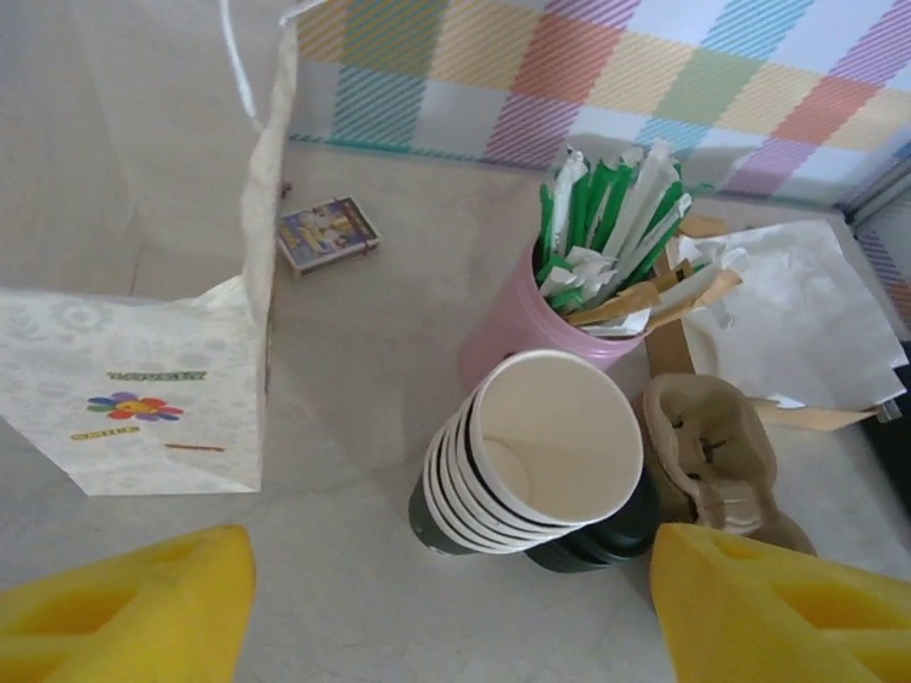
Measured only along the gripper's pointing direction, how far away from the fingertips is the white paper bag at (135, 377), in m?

About 0.13 metres

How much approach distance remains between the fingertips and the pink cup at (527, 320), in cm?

About 28 centimetres

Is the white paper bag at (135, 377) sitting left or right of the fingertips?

Left

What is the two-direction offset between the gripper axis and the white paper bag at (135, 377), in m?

Left: 0.13 metres, down: 0.04 metres

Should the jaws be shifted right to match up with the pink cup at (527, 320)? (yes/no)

Yes

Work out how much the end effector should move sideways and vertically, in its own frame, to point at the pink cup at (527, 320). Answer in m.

Right: 0.05 metres, down: 0.08 metres

